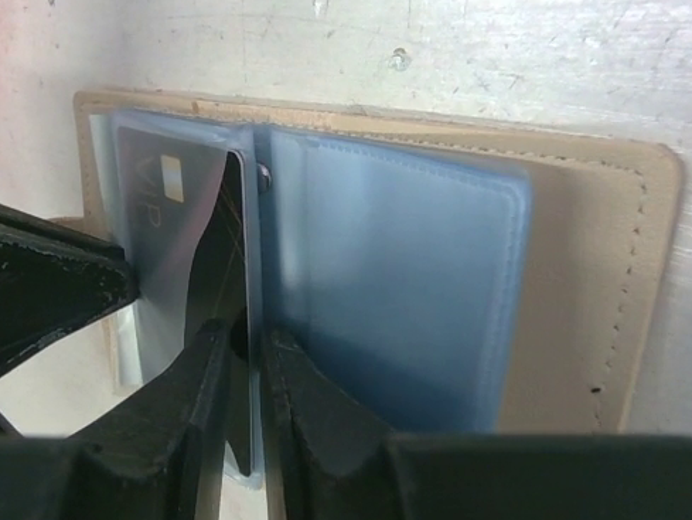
- the surface at x=238, y=85 depth from viewpoint: 0.139 m
- est. distance the surface at x=184, y=80 to the surface at x=238, y=85: 0.021 m
- distance the surface at x=283, y=24 to the surface at x=633, y=306: 0.083 m
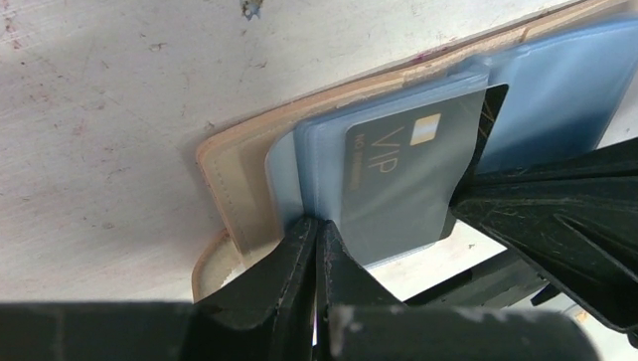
- the surface at x=310, y=287 depth from viewpoint: 0.108 m
- est. distance the surface at x=321, y=260 to the surface at x=46, y=57: 0.070 m
- distance the surface at x=26, y=36 to the surface at x=78, y=296: 0.087 m
